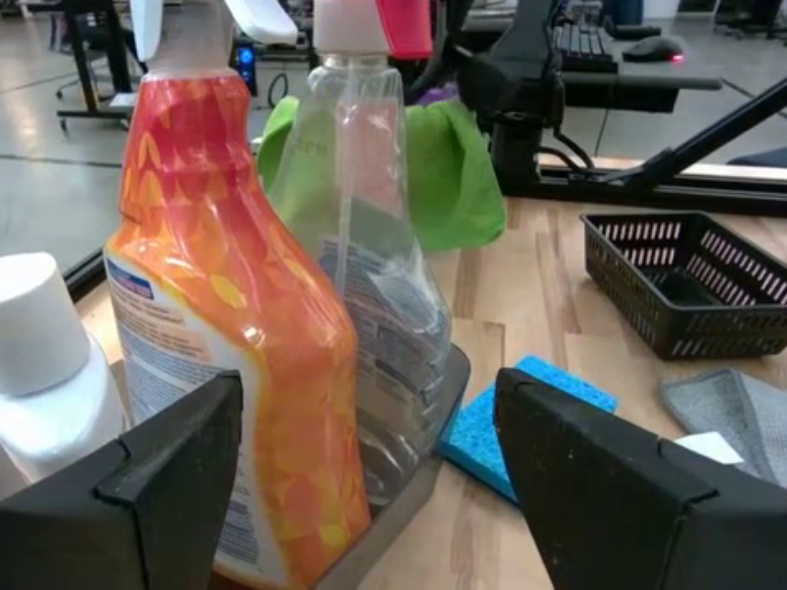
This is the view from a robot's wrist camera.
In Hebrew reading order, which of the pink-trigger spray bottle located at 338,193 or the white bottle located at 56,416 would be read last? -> The white bottle.
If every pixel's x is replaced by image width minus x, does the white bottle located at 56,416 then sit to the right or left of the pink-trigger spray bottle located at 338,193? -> Right.
